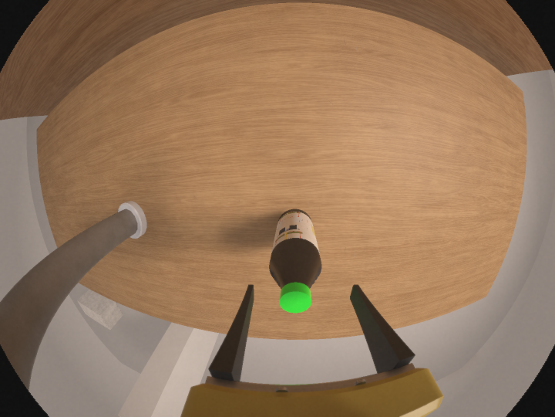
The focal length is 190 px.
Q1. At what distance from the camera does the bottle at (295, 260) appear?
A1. Approx. 19.5 cm.

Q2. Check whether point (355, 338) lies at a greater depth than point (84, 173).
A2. Yes.

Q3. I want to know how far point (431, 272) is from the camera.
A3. Approx. 35.6 cm.

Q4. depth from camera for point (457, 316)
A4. Approx. 126.4 cm.

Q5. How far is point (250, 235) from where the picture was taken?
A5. Approx. 35.7 cm.

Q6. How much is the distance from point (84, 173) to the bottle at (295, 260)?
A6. Approx. 62.2 cm.

